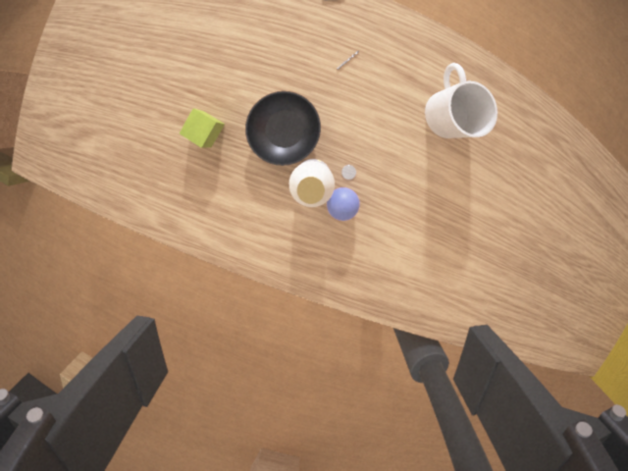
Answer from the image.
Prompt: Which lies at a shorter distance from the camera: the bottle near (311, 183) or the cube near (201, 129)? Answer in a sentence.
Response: Between the cube near (201, 129) and the bottle near (311, 183), the nearer to the camera turns out to be the bottle.

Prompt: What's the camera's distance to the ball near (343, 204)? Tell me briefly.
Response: The ball near (343, 204) is at a depth of 45.4 centimetres.

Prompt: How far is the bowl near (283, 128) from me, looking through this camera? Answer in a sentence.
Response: In this image, the depth of the bowl near (283, 128) is roughly 46.9 centimetres.

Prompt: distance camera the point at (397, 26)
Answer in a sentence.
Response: The point at (397, 26) has a depth from the camera of 41.8 centimetres.

